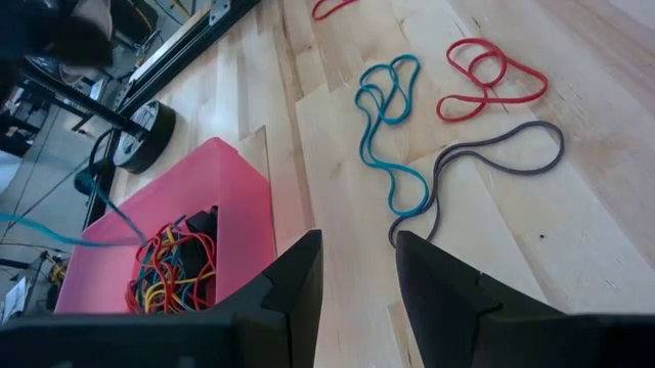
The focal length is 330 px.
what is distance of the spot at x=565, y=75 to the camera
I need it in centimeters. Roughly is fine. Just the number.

21

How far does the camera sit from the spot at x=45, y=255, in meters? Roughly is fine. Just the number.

2.73

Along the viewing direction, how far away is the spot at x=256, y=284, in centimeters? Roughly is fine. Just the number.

7

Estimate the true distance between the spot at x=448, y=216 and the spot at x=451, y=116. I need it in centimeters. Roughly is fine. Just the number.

8

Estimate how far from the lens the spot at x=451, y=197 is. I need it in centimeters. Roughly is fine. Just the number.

22

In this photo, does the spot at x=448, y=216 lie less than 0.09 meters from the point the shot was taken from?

No

